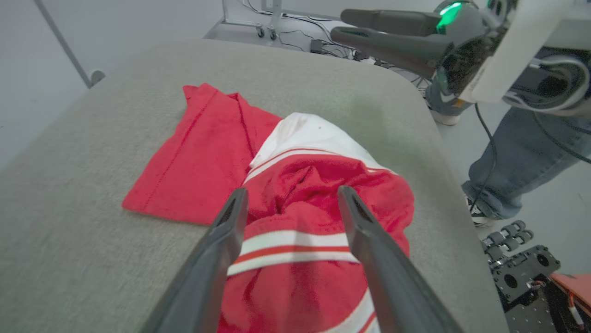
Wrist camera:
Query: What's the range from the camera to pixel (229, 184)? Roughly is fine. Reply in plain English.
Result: The camera is separated from pixel (229, 184) by 19 cm.
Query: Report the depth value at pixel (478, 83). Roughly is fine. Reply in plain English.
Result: From where the picture was taken, pixel (478, 83) is about 15 cm away.
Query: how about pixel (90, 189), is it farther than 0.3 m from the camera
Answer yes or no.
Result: No
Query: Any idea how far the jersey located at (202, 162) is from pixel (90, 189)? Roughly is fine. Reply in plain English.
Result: As the crow flies, the jersey located at (202, 162) to pixel (90, 189) is 9 cm.
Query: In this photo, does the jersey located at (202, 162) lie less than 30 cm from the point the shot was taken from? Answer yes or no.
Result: Yes
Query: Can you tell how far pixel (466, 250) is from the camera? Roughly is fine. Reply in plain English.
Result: In camera coordinates, pixel (466, 250) has a depth of 20 cm.
